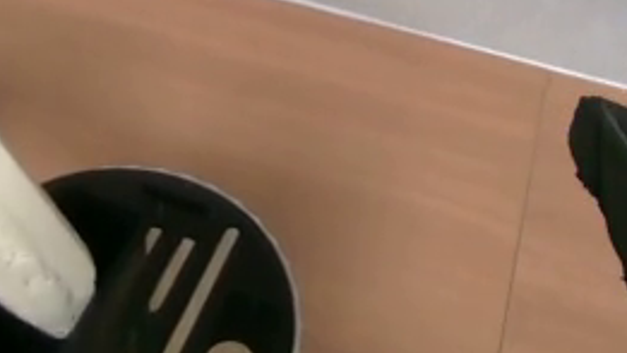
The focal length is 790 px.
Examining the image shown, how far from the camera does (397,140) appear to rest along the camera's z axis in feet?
2.195

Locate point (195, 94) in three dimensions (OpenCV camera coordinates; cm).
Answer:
(-10.5, -7.3, 68.7)

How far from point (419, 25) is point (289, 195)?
24.6 cm

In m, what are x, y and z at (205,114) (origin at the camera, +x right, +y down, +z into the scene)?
(-0.095, -0.054, 0.672)

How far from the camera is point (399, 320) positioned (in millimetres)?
558

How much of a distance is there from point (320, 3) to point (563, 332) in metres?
0.388

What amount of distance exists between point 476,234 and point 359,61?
0.209 metres

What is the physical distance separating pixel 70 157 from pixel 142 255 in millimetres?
341

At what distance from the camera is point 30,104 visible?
0.660 metres

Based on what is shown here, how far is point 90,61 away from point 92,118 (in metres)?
0.077

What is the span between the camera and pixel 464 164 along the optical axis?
659mm

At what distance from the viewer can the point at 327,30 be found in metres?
0.761

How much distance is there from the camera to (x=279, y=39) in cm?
74.7

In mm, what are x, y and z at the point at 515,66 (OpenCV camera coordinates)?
(184, -104, 747)

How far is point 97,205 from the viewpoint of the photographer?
32.8 centimetres

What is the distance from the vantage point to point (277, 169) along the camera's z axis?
637 millimetres

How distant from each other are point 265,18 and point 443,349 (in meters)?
0.373

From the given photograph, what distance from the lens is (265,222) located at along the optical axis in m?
0.600
